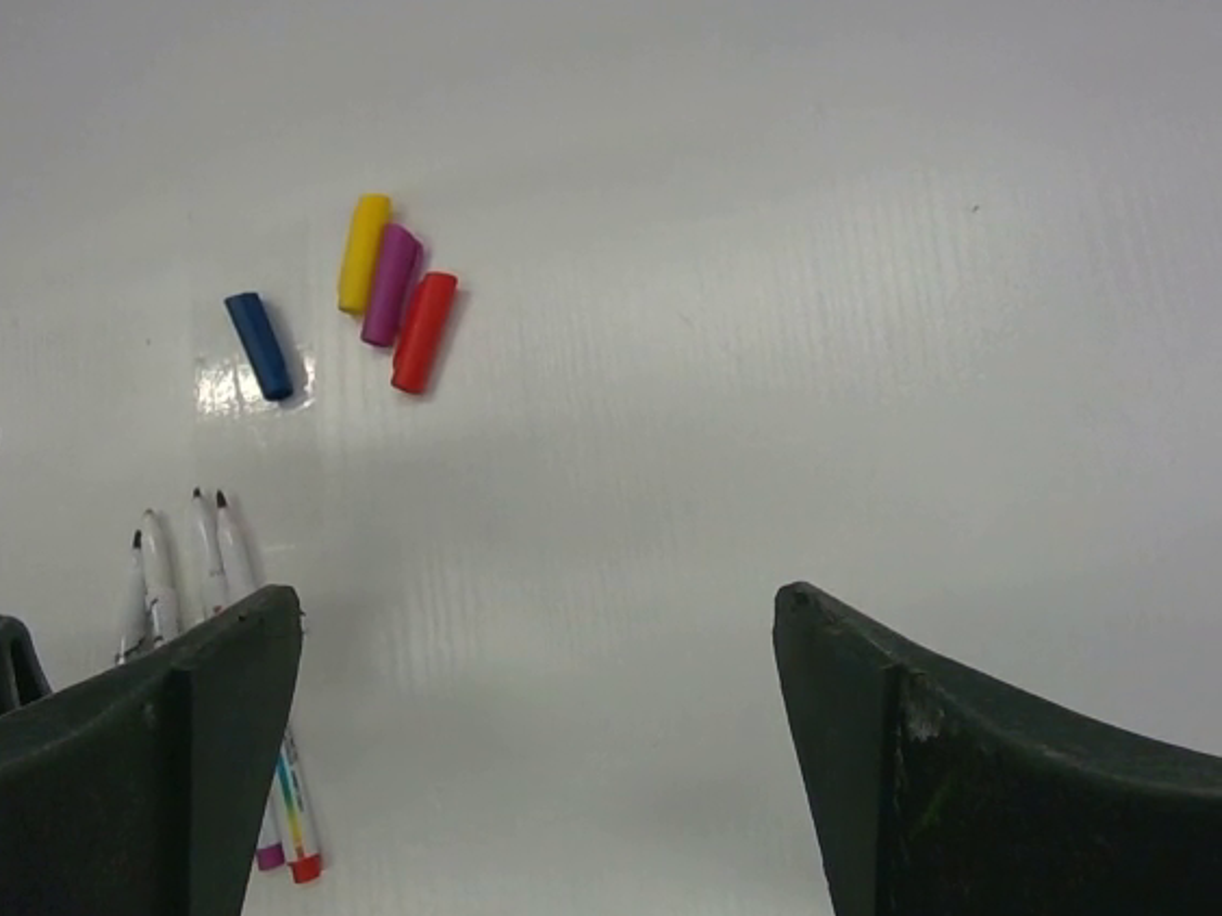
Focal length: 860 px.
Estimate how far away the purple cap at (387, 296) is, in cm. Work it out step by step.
Physical size ≈ 4.1 cm
Edge pixels: (376, 343), (405, 229)
Size in the image = sqrt((405 - 376)^2 + (343 - 229)^2) = 118 px
Distance from the camera = focal length * physical size / size in the image = 860 * 4.1 / 118 = 29.9 cm
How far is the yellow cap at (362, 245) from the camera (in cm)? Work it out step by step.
Physical size ≈ 4.2 cm
Edge pixels: (346, 310), (376, 194)
Size in the image = sqrt((376 - 346)^2 + (310 - 194)^2) = 120 px
Distance from the camera = focal length * physical size / size in the image = 860 * 4.2 / 120 = 30.1 cm
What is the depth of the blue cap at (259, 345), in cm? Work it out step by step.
Physical size ≈ 4.0 cm
Edge pixels: (240, 295), (281, 398)
Size in the image = sqrt((281 - 240)^2 + (398 - 295)^2) = 111 px
Distance from the camera = focal length * physical size / size in the image = 860 * 4.0 / 111 = 31.0 cm
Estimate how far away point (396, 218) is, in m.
0.304
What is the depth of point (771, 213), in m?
0.279
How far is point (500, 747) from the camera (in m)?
0.277
